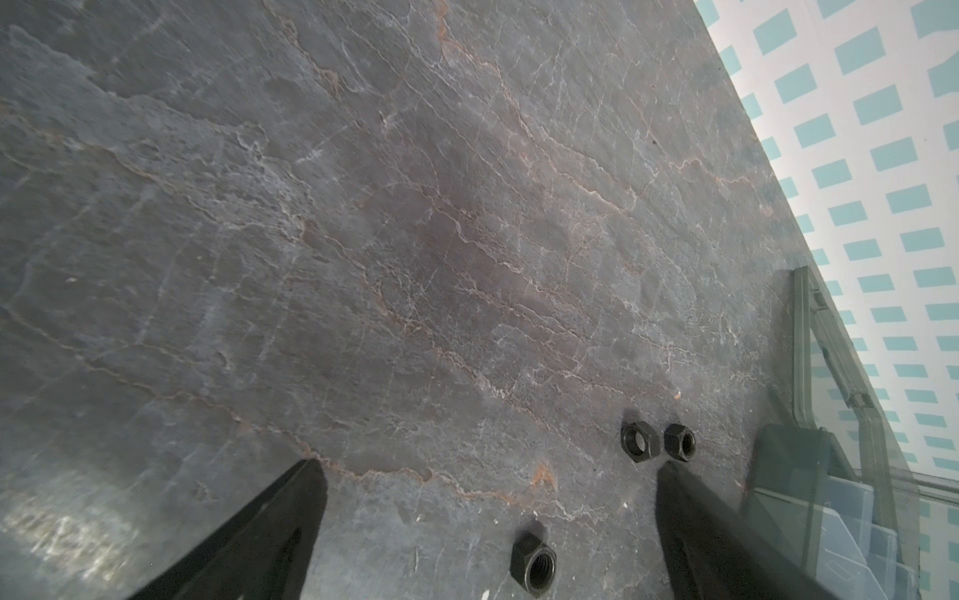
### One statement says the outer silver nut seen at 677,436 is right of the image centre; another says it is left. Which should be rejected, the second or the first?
the second

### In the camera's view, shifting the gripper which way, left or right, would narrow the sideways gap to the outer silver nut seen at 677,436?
right

